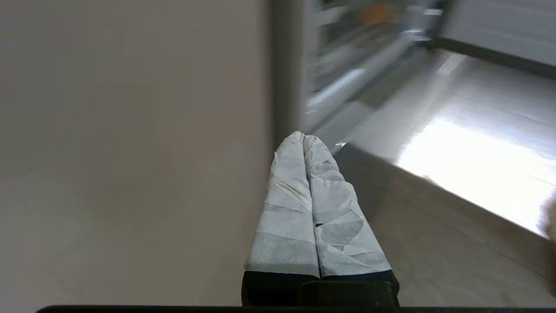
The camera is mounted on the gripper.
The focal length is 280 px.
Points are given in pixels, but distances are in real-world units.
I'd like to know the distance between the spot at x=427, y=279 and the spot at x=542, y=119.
146 centimeters
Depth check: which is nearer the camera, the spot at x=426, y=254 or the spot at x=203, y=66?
The spot at x=203, y=66
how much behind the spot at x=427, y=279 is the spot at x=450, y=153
47 centimeters
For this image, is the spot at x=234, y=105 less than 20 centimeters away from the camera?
No
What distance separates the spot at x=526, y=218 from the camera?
123 centimeters
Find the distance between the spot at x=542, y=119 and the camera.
173 centimeters
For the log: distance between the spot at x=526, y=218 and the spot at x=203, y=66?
153 centimeters
